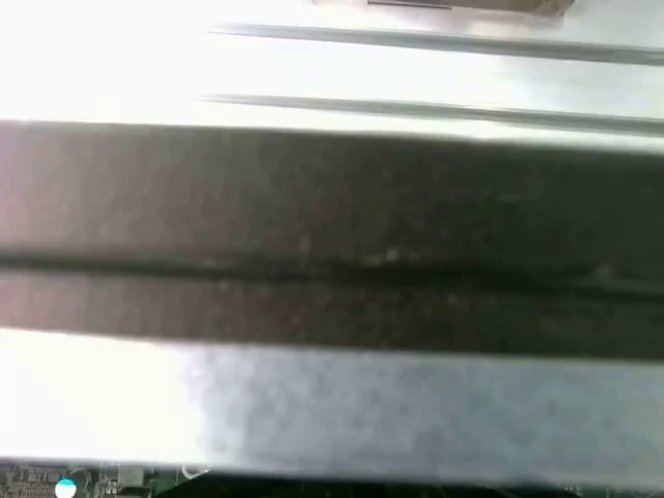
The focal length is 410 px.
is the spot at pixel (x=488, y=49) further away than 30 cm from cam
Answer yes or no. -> no
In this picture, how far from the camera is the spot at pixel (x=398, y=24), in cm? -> ~21.4 cm
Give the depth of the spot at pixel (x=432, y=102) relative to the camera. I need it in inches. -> ~8.2 in
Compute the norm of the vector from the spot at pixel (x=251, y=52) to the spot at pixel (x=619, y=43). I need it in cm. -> ~19.3 cm
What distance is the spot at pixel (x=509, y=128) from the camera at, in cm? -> ~20.8 cm
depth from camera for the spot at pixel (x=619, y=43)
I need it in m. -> ~0.215 m
